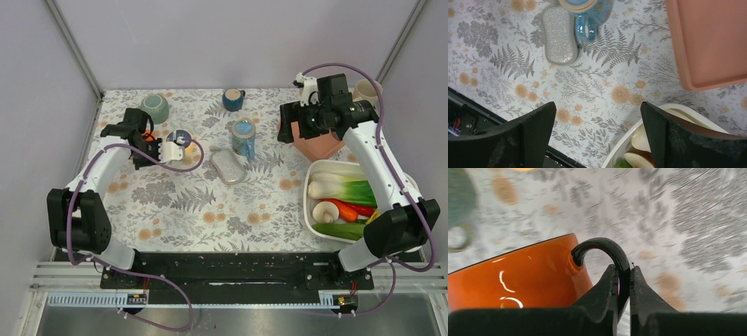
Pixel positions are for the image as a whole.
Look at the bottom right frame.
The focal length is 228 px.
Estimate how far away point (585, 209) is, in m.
0.268
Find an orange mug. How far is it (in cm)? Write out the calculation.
Position in the image: (515, 271)
Edge pixels: (449, 304), (624, 253)
Apparent size = √((624 − 449)² + (304 − 253)²) = 182 px
Physical size ≈ 10.4 cm
Distance from the camera = focal length × physical size / apparent size = 228 × 10.4 / 182 = 13.0 cm
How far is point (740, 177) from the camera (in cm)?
19.6
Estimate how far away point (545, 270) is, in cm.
12.8
